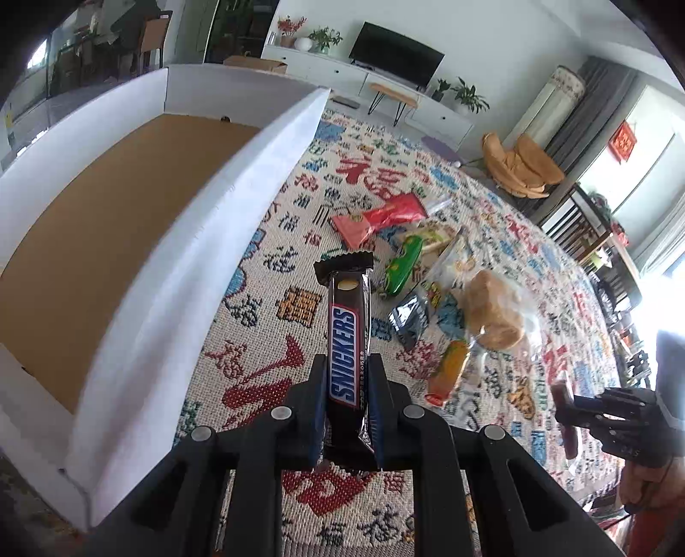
which farther the surface at <325, 233> or the surface at <343, 103>: the surface at <343, 103>
real distance the surface at <183, 292> to the surface at <541, 189>: 223.9 cm
the surface at <464, 404> observed depth: 22.3 cm
measured distance the surface at <464, 404> to the surface at <181, 374>: 24.1 cm
range the surface at <343, 103> to the surface at <325, 233>: 250.9 cm
camera range to the surface at <296, 322>: 21.2 cm
camera depth of the surface at <181, 374>: 13.2 cm
